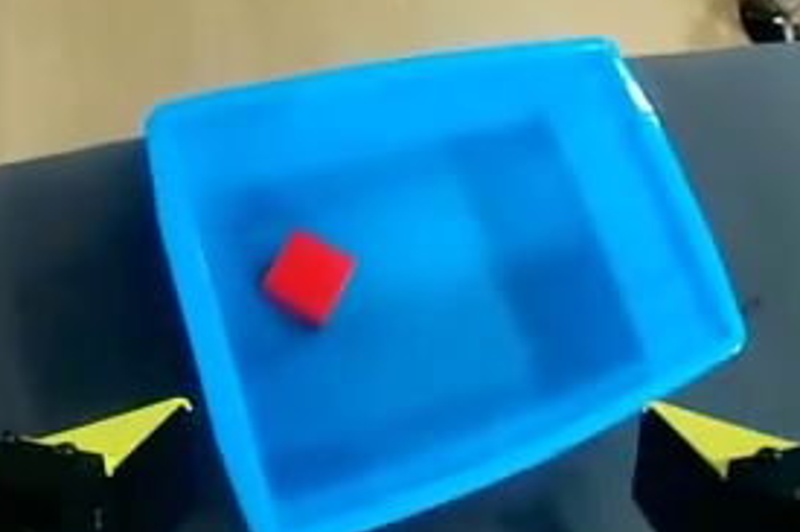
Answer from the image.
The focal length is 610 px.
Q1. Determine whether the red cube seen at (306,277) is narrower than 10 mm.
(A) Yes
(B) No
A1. (B)

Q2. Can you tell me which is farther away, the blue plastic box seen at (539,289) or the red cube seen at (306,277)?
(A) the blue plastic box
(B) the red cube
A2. (A)

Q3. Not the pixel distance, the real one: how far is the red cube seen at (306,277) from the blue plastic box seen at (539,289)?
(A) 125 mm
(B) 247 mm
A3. (A)

